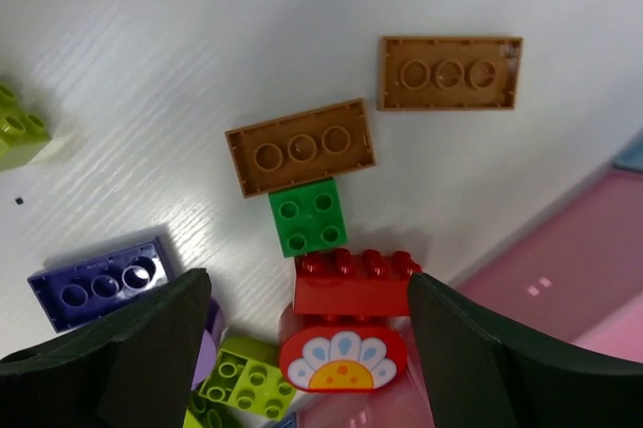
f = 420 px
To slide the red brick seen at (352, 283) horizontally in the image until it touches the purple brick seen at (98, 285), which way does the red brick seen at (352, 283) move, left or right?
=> left
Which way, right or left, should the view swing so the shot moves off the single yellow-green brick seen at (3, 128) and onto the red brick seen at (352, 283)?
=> right
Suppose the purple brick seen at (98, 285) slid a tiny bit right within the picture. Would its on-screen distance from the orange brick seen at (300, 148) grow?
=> no
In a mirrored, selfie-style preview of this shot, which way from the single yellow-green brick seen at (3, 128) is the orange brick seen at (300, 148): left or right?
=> left
